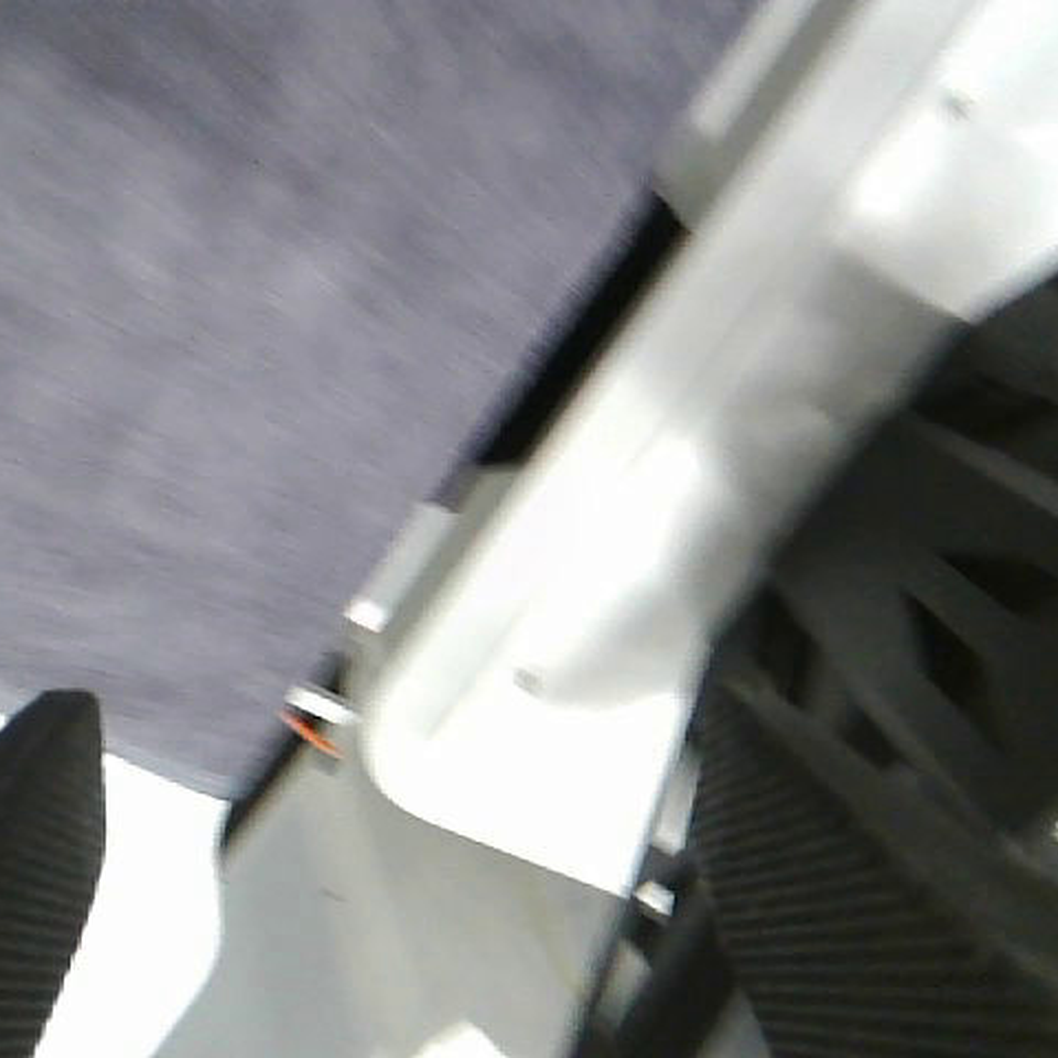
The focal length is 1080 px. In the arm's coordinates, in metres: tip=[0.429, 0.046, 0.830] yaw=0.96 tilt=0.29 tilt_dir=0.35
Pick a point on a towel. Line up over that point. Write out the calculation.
Towel: at (139, 333)
Where the gripper would land: (271, 395)
Gap right in the image ≈ -0.023 m
Gap up in the image ≈ 0.015 m
Image right, in the arm's axes = (cos(yaw), sin(yaw)) = (cos(0.96), sin(0.96)) = (0.574, 0.819)
Image up, in the arm's axes = (-sin(yaw), cos(yaw)) = (-0.819, 0.574)
Move = gap right × image right + gap up × image up = -0.023 × (0.574, 0.819) + 0.015 × (-0.819, 0.574) = (-0.025, -0.010) m
Goal = tip + move = (0.429, 0.046) + (-0.025, -0.010) = (0.404, 0.036) m
Length of the move = √((-0.025)² + (-0.010)²) = 0.027 m
Lined up before moving (within 0.02 m)? 0.027 ≥ 0.02, so no
